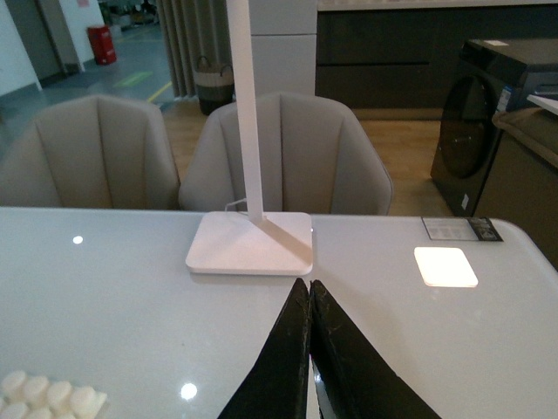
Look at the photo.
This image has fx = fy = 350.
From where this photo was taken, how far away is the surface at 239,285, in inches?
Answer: About 23.5 inches.
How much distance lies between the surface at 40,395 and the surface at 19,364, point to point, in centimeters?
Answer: That's roughly 11.7 centimeters.
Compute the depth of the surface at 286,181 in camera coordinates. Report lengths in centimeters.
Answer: 89.8 centimeters from the camera.
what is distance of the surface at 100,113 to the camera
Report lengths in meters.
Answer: 0.902 meters.
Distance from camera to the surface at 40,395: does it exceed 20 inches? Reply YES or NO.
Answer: NO
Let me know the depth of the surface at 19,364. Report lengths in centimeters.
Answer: Maybe 46.3 centimeters.
